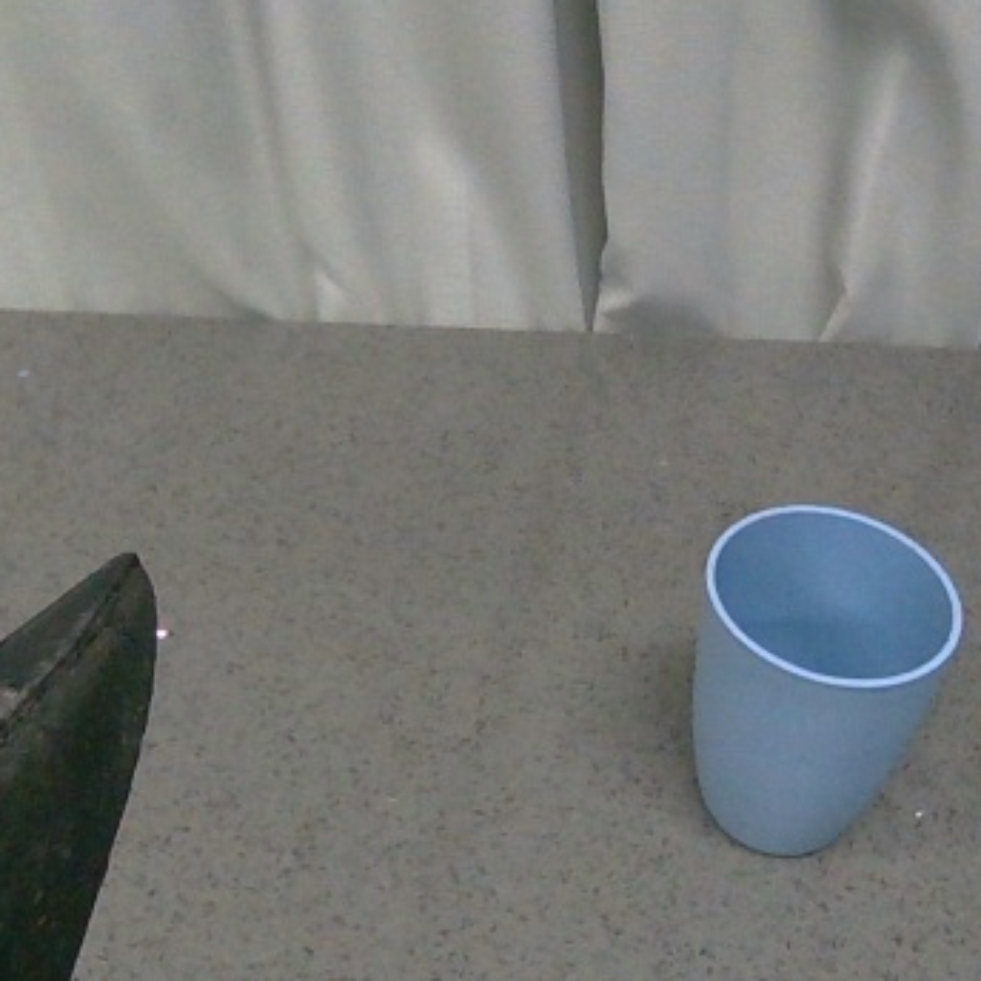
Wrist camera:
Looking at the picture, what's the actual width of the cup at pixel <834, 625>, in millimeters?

69 mm

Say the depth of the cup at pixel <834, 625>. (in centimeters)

39 cm

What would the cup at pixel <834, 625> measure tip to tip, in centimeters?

12 cm

